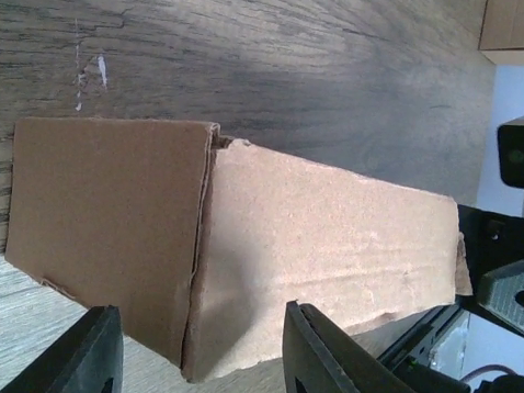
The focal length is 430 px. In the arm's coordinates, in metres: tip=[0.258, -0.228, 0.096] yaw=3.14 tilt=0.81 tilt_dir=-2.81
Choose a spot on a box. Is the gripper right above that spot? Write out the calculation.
Box: at (188, 226)
Going straight down, the gripper lands at: (203, 329)
Error right in the picture ≈ -0.003 m
Error up in the picture ≈ 0.025 m
Picture right, in the arm's axes = (cos(yaw), sin(yaw)) = (cos(3.14), sin(3.14)) = (-1.000, 0.002)
Picture up, in the arm's axes = (-sin(yaw), cos(yaw)) = (-0.002, -1.000)
Move = error right × picture right + error up × picture up = -0.003 × (-1.000, 0.002) + 0.025 × (-0.002, -1.000) = (0.003, -0.025) m
Target = tip + move = (0.258, -0.228) + (0.003, -0.025) = (0.261, -0.253) m
Length of the move = √(0.003² + (-0.025)²) = 0.025 m
Lined up (within 0.02 m)? 0.025 ≥ 0.02, so no
